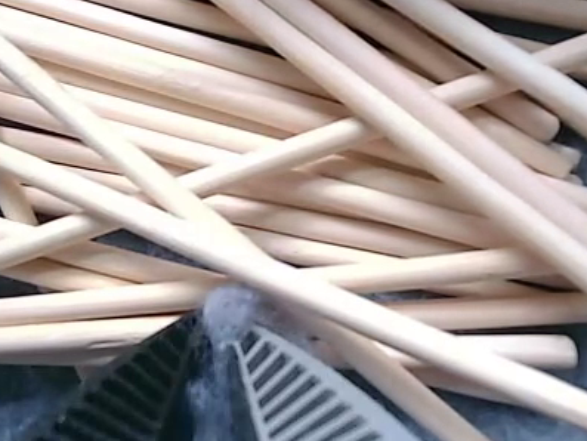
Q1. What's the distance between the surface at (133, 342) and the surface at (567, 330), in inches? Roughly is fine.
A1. 3

